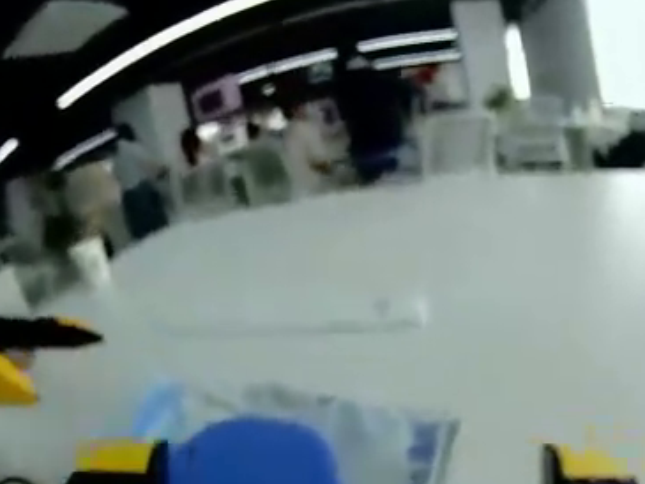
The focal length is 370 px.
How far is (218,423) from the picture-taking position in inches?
8.35

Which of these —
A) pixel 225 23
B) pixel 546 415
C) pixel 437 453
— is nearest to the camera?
pixel 437 453

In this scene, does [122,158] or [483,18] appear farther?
[483,18]

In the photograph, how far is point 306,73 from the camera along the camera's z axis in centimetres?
309.4

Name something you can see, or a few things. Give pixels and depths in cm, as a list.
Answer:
- power strip (295, 315): 36.4 cm

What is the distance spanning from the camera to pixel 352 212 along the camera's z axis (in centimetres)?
71.3

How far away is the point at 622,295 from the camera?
25.7cm

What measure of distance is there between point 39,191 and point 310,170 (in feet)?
11.889

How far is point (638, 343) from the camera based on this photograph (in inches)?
7.78

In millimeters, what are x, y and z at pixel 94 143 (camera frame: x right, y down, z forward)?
(-3004, -1357, 4191)

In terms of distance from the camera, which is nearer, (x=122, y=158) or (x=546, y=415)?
(x=546, y=415)

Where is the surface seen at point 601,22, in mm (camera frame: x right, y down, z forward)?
(2725, -2353, 2524)

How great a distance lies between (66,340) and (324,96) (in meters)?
3.188

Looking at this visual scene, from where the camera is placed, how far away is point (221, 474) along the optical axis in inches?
6.79

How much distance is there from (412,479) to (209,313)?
320 millimetres

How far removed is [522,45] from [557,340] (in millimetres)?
5765

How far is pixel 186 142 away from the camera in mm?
2670

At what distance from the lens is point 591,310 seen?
10.06 inches
